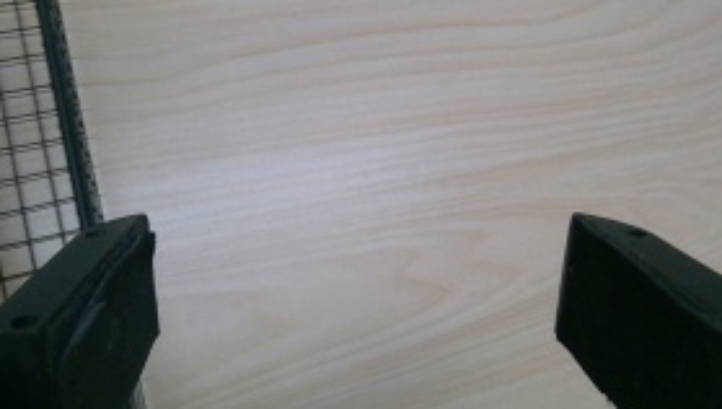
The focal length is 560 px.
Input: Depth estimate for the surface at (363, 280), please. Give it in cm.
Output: About 25.4 cm.
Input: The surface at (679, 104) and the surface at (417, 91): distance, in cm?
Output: About 16.4 cm.
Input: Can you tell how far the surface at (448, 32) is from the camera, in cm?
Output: About 30.1 cm.
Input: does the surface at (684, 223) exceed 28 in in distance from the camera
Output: No.
